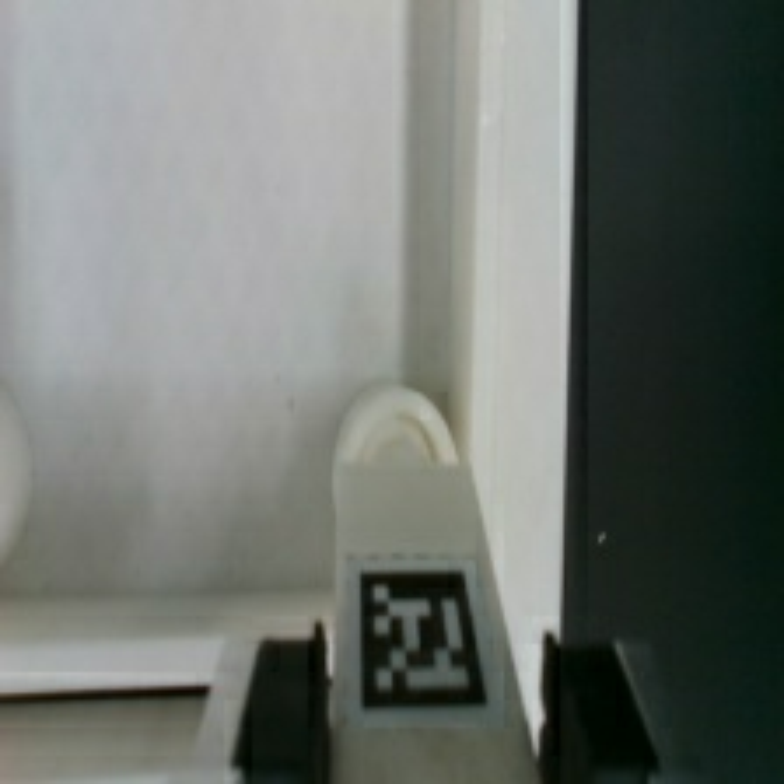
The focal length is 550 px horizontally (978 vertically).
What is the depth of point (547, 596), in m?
0.151
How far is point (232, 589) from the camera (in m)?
0.161
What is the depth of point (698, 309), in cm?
18.8
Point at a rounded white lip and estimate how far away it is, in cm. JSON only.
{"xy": [397, 435], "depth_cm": 15.4}
